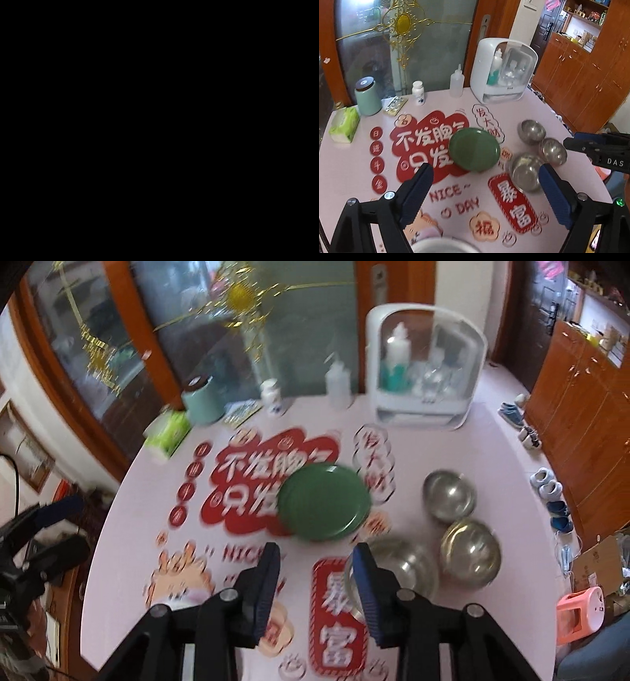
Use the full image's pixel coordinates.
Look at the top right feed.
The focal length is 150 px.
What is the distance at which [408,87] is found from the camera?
669mm

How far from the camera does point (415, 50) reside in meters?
0.551

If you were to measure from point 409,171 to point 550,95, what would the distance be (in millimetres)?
2263

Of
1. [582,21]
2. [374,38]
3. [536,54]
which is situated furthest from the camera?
[582,21]

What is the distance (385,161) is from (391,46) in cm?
44.6

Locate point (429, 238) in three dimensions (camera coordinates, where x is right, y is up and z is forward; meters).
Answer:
(-0.118, -0.280, 0.286)

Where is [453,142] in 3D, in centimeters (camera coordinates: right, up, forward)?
(-7.0, -5.4, 50.5)

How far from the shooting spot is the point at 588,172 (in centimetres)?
51.8

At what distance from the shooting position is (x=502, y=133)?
595 mm

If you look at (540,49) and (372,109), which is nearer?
(372,109)

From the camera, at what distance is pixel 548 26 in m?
2.167

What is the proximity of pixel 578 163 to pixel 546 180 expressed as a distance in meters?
0.629

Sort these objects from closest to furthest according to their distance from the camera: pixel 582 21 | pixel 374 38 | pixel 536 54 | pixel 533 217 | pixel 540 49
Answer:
pixel 533 217 < pixel 374 38 < pixel 536 54 < pixel 582 21 < pixel 540 49

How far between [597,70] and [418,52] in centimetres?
191.9

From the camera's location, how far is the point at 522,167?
495mm

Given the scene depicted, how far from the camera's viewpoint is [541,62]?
2090 mm

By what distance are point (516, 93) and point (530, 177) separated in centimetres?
40.3

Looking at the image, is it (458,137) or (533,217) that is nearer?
(533,217)

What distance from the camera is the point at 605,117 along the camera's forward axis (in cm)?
131.9

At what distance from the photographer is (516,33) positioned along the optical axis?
62.5cm

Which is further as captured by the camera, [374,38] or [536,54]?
[536,54]

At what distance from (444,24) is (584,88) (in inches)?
73.36

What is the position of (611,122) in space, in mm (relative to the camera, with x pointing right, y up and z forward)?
(1886, 46, 1432)
